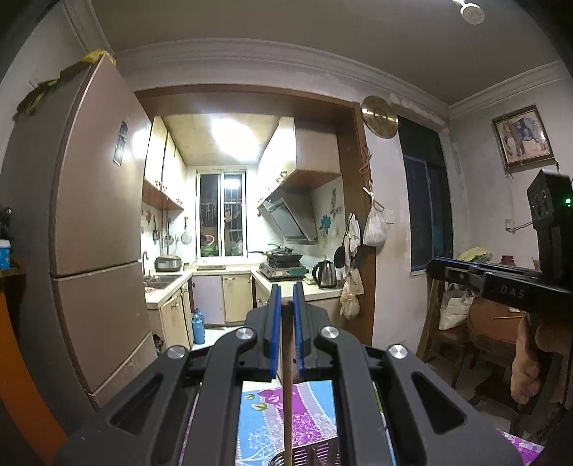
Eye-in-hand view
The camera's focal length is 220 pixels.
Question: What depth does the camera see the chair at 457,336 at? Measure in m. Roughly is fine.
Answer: 1.2

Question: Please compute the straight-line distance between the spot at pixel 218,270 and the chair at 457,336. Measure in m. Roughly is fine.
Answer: 2.8

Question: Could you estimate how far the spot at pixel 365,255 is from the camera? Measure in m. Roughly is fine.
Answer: 1.4

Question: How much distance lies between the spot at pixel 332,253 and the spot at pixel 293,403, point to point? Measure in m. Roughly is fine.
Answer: 1.4

